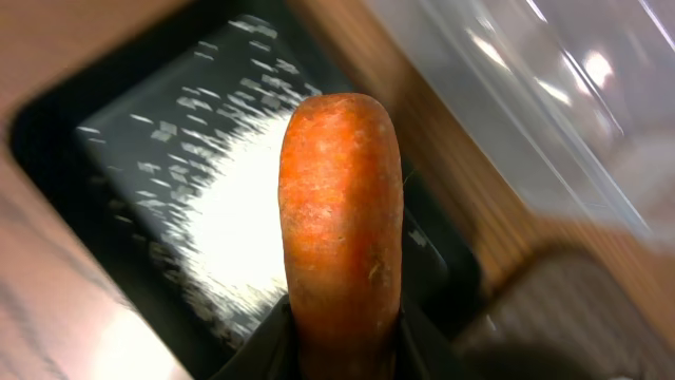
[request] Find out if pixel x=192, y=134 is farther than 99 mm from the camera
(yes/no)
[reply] yes
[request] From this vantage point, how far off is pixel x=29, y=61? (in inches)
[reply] approximately 9.1 in
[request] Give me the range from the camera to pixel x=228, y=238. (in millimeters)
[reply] approximately 244 mm
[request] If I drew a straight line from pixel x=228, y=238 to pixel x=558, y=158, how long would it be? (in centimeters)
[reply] approximately 27.1 cm
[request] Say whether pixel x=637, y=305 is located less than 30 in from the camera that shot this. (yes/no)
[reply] yes
